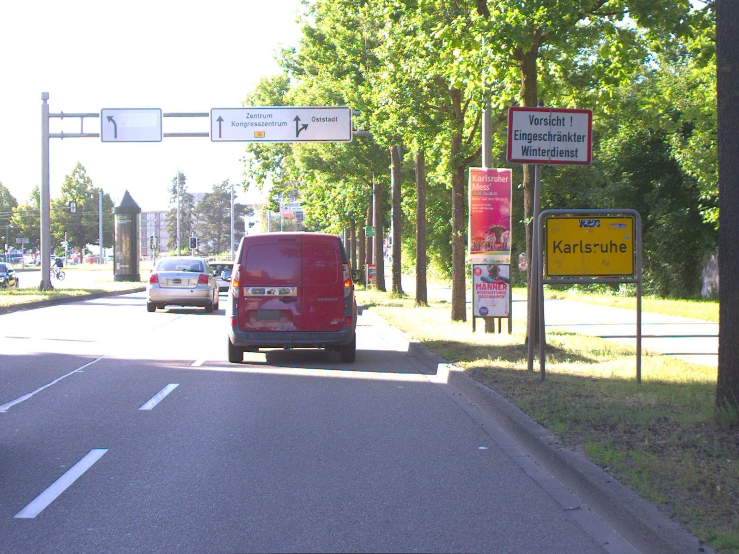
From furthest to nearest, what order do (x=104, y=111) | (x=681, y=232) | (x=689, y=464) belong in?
1. (x=104, y=111)
2. (x=681, y=232)
3. (x=689, y=464)

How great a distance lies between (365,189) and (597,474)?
6287 centimetres

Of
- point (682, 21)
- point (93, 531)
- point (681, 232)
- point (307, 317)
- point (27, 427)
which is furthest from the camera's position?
point (681, 232)

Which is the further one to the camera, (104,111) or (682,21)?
(104,111)

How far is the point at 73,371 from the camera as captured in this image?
19357 millimetres

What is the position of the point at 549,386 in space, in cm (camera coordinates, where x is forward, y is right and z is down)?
(1530, 173, 104)

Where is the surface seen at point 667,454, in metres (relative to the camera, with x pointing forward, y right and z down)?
(10.38, 1.95, 1.16)

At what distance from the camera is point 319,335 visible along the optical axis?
20.4 meters

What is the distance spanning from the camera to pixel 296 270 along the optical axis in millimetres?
20444

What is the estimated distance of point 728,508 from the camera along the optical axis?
27.2ft

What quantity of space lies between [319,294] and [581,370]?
4132mm

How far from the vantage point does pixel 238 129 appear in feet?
182

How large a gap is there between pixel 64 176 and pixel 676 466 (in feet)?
157

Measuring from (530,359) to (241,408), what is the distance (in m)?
5.60

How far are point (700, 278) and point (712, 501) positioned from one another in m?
46.7

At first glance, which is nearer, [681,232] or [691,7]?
[691,7]

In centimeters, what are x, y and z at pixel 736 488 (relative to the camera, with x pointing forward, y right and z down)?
(912, 211, 120)

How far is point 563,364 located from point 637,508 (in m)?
10.1

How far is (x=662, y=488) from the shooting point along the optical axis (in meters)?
8.99

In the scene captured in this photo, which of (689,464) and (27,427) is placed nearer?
(689,464)

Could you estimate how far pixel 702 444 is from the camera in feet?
35.3

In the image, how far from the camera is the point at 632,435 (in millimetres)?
11358

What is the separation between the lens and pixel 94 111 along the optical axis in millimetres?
55678
